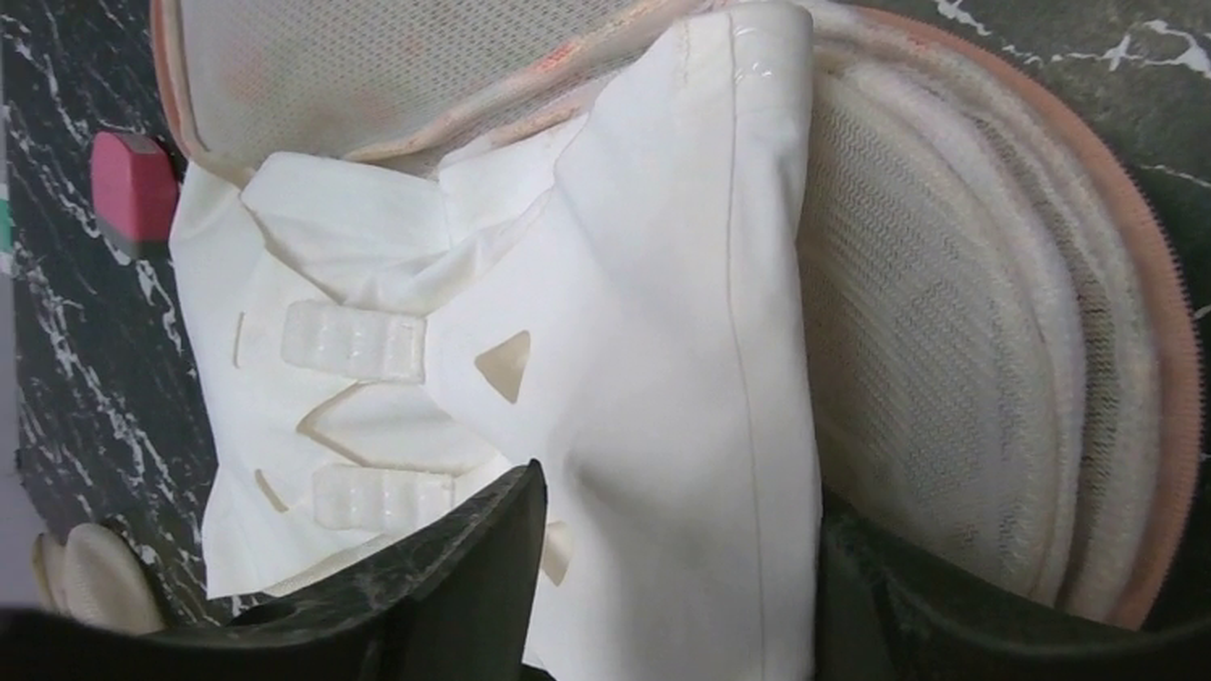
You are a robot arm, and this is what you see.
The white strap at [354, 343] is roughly 19 millimetres across.
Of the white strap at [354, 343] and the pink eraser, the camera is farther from the pink eraser.
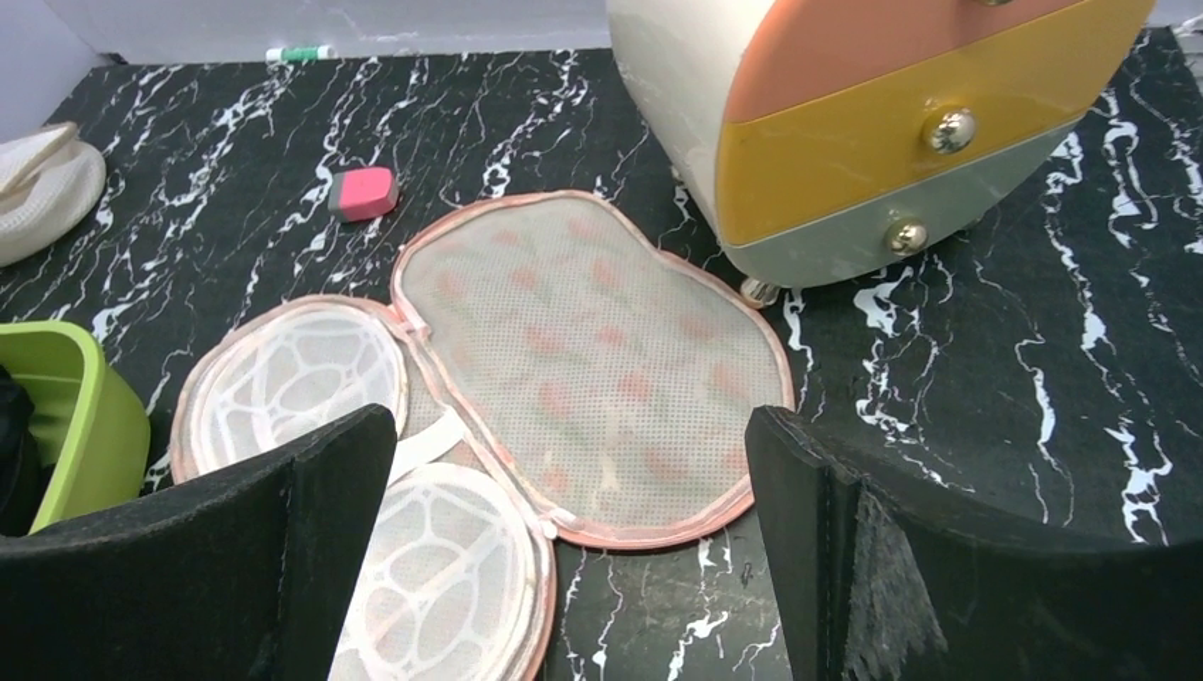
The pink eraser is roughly 56 millimetres across.
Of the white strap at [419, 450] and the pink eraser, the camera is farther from the pink eraser.
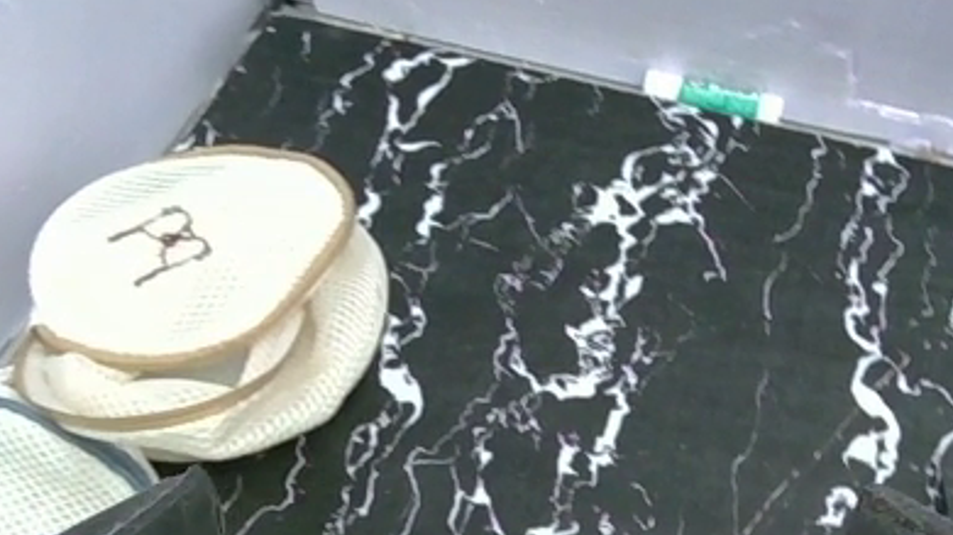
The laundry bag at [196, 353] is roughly 167 millimetres across.
